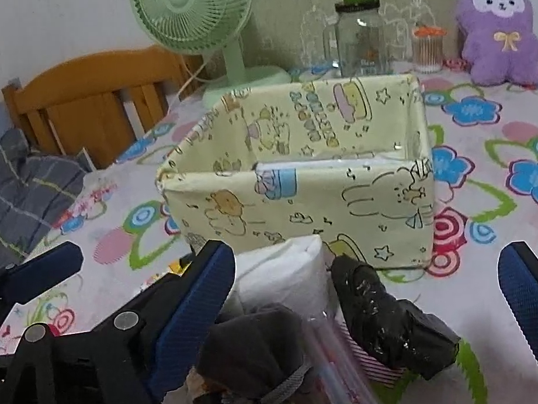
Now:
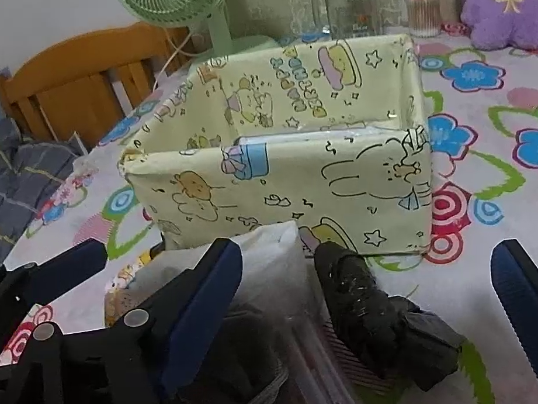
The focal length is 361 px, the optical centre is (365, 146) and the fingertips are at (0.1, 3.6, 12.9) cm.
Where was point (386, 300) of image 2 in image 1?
[394, 302]
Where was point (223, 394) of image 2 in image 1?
[255, 379]
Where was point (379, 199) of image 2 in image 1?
[389, 218]
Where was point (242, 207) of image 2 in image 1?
[269, 223]
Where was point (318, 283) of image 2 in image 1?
[334, 291]
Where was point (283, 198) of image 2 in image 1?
[306, 216]
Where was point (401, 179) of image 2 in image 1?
[408, 201]
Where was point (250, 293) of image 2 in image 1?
[280, 295]
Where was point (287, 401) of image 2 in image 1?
[308, 390]
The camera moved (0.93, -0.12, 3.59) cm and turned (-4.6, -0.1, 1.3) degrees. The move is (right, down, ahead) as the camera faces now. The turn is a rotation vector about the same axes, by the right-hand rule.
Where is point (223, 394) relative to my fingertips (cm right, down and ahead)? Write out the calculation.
In image 1: (255, 379)
Lens distortion: too large to triangulate
Depth by eye ≈ 11.5 cm
Right of the camera ≈ -5.9 cm
Down from the camera ≈ 10.3 cm
Offset = (right, down, depth) − fingertips = (-5.9, 10.3, 11.5) − (0.1, 3.6, 12.9) = (-6.0, 6.7, -1.4) cm
Between the fingers? no
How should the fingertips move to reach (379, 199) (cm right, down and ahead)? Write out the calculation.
In image 1: (389, 218)
Lens distortion: small
Corrected for the turn = (389, 218) rotated by (4.6, 0.1, -1.3) degrees = (391, 188)
Disparity in x = 391 − 379 = 12 px
Pixels from centre = 391 − 365 = 26 px
Depth = (focal length × move right − pixels from centre × move ahead) / disparity = (361 × 0.93 − 26 × 3.59) / 12 = (335.73 − 93.34) / 12 = 242.39 / 12 = 20.2 cm
Right of the camera = (x − centre x) × depth / focal length = (379 − 365) × 20.2 / 361 = 0.8 cm
Down from the camera = (y − centre y) × depth / focal length = (199 − 146) × 20.2 / 361 = 3.0 cm
Offset = (right, down, depth) − fingertips = (0.8, 3.0, 20.2) − (0.1, 3.6, 12.9) = (0.7, -0.6, 7.3) cm
Between the fingers? no
